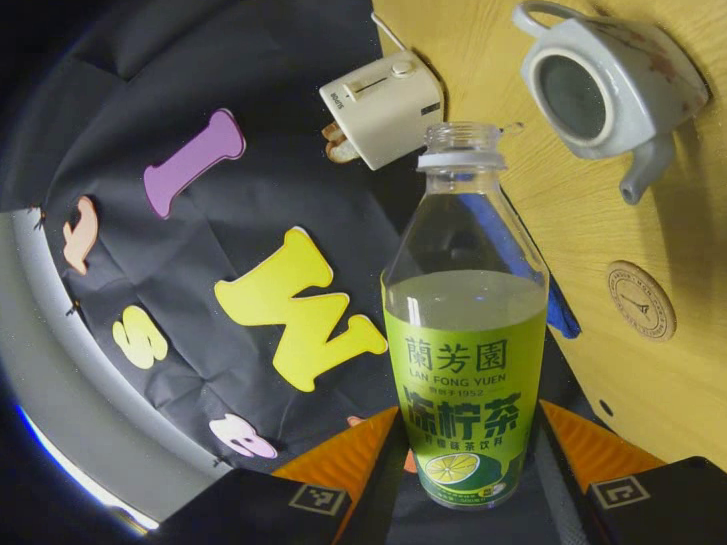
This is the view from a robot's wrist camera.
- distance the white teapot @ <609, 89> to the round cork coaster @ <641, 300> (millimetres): 277
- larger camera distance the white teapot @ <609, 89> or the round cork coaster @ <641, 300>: round cork coaster
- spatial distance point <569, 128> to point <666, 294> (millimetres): 211
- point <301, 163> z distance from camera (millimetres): 457
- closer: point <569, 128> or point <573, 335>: point <569, 128>
